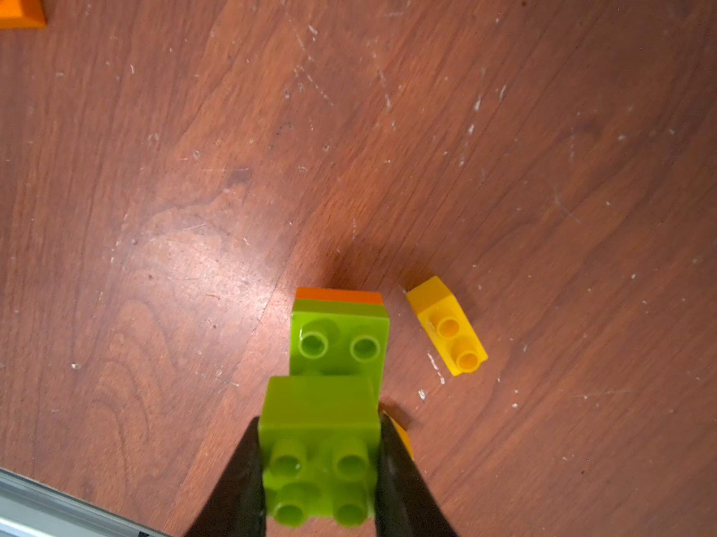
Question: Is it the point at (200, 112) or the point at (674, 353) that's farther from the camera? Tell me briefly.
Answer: The point at (674, 353), by depth.

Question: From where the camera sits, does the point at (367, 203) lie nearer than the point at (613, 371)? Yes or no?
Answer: Yes.

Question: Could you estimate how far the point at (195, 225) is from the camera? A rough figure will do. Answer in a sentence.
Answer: The depth is 120 millimeters.

